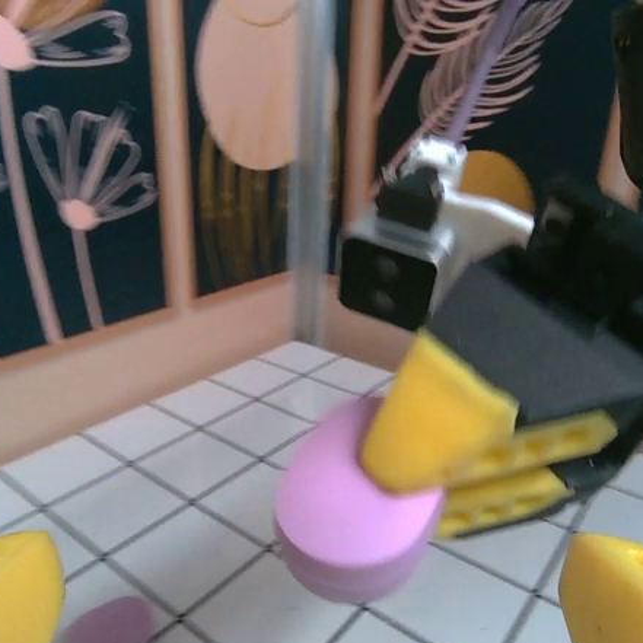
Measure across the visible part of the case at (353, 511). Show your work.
True span ≈ 4.6 cm
Endpoints: (305, 440), (402, 583)
Apparent span = √((402 - 305)² + (583 - 440)²) = 173 px
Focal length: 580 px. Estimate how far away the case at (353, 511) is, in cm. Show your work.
Depth = focal length · true span / apparent span = 580 · 4.6 / 173 = 15.4 cm
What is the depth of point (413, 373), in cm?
14.9
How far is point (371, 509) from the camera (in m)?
0.144
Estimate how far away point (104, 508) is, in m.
0.551
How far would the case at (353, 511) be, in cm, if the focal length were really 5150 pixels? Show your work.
Depth = focal length · true span / apparent span = 5150 · 4.6 / 173 = 136.9 cm
